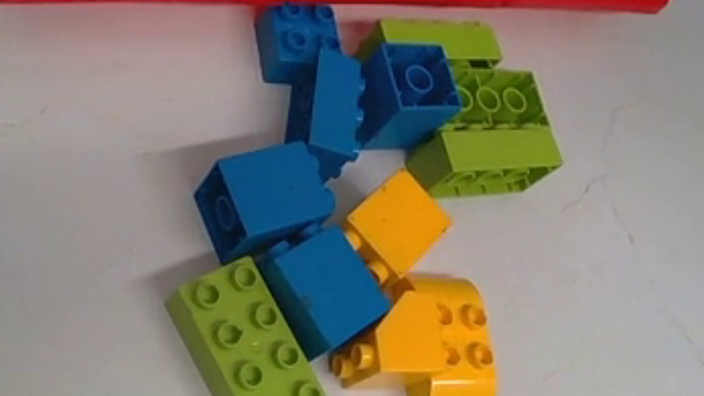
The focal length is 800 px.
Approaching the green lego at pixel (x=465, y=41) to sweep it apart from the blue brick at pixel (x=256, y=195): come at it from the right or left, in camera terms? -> Left.
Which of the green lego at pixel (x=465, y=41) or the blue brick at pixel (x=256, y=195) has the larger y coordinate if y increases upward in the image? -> The green lego.
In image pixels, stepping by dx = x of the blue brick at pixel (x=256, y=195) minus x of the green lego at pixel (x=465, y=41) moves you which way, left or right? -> Left.
